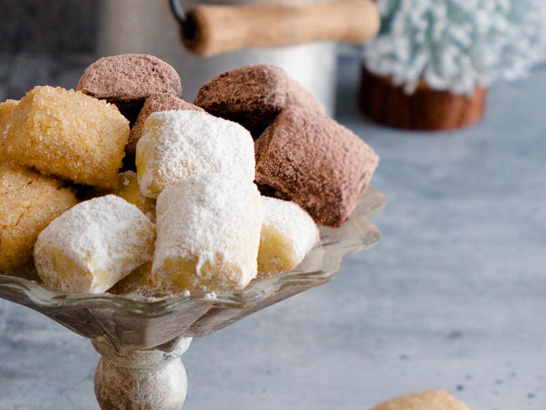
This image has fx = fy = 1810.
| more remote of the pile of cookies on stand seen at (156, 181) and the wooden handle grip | The wooden handle grip |
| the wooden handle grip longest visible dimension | 0.09 m |
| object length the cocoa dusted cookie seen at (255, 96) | 0.04 m |
